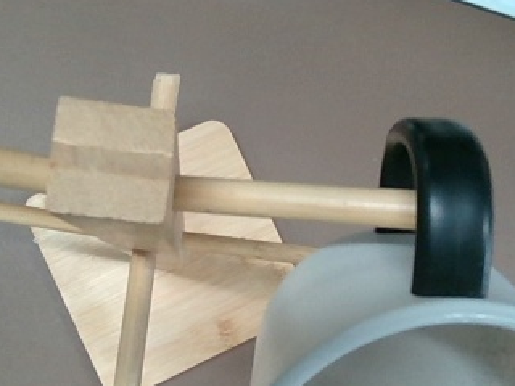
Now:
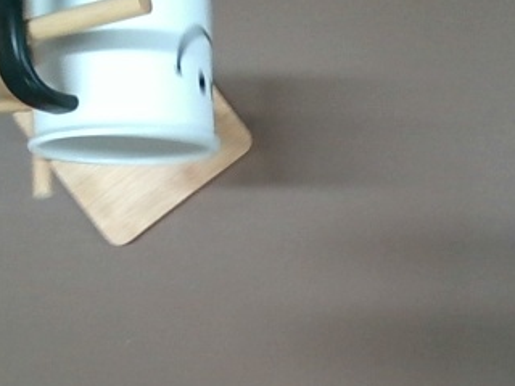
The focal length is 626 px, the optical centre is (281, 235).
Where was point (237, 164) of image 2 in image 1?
hidden
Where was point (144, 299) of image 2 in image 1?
out of view
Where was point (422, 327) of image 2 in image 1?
out of view
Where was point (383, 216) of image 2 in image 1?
out of view
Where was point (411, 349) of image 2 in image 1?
out of view
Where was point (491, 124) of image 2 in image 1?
out of view
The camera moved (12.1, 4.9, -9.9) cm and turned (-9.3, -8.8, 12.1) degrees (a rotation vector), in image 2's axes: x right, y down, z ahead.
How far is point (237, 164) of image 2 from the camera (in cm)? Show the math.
Same point in image 1: hidden, so can't triangulate
Depth ≈ 57.4 cm
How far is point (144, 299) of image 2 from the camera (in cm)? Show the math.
Same point in image 1: out of view, so can't triangulate
Depth ≈ 58.3 cm
